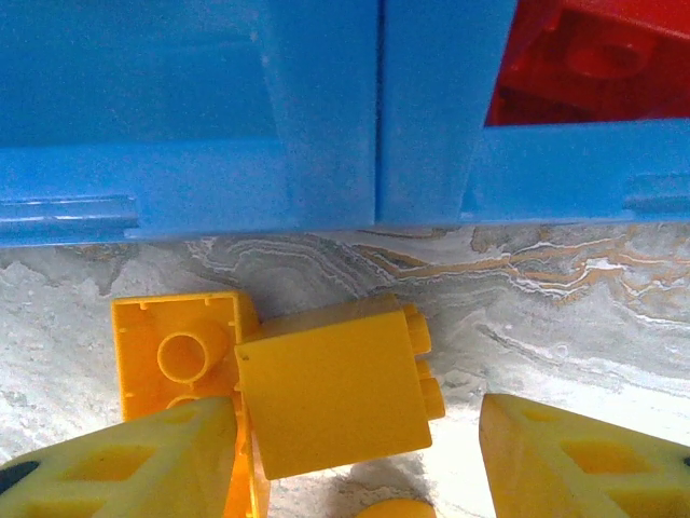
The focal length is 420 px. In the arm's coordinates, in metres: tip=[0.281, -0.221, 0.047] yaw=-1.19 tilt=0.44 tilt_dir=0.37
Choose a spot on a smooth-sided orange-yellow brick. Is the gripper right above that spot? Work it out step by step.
Smooth-sided orange-yellow brick: at (336, 389)
Going straight down, the gripper lands at: (356, 418)
Error right in the picture ~ -0.004 m
Error up in the picture ~ 0.006 m
Picture right, in the arm's axes = (cos(yaw), sin(yaw)) = (cos(-1.19), sin(-1.19)) = (0.372, -0.928)
Picture up, in the arm's axes = (-sin(yaw), cos(yaw)) = (0.928, 0.372)
Move = error right * picture right + error up * picture up = -0.004 * (0.372, -0.928) + 0.006 * (0.928, 0.372) = (0.004, 0.006) m
Goal = tip + move = (0.281, -0.221) + (0.004, 0.006) = (0.285, -0.215) m
Distance to move = sqrt(0.004**2 + 0.006**2) = 0.007 m
Lined up (within 0.02 m)? 0.007 < 0.02, so yes
